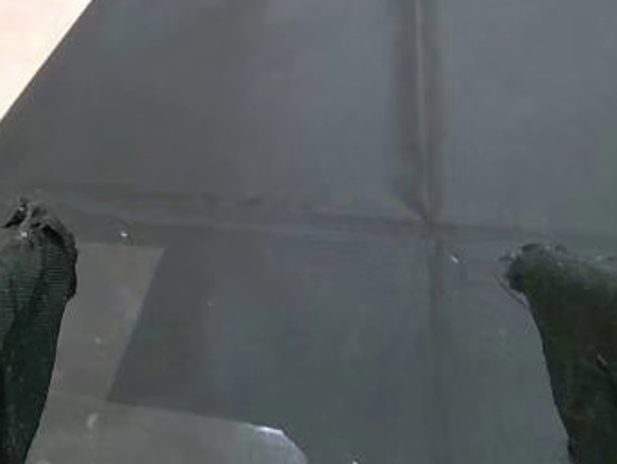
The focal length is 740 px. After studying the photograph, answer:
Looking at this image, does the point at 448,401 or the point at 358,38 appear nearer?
the point at 448,401

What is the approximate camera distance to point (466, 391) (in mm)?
203

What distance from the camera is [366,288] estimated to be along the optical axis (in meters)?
0.23

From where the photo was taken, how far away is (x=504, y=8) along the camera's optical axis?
1.178 feet

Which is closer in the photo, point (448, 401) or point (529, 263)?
point (529, 263)

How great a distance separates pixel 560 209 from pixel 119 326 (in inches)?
5.99

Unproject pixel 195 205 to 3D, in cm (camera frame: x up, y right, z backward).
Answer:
(0.9, -4.0, -25.4)

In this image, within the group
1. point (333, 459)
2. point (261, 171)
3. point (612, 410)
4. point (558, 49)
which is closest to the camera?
point (612, 410)

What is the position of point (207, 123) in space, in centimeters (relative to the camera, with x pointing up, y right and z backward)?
(4.3, -4.0, -28.6)

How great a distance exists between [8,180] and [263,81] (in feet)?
0.37

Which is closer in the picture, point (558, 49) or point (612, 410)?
point (612, 410)

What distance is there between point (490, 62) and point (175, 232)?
0.17 meters

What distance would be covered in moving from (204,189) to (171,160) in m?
0.02

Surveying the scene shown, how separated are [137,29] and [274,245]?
15.5 cm

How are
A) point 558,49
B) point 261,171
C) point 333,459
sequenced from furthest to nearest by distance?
1. point 558,49
2. point 261,171
3. point 333,459

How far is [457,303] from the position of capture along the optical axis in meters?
0.23

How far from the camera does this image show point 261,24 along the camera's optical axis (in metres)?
0.34

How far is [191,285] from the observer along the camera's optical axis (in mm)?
227

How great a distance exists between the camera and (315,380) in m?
0.20

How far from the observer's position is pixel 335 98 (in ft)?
0.99

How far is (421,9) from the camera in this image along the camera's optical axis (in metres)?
0.35

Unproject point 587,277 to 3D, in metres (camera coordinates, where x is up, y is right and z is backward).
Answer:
(-0.005, 0.033, -0.090)
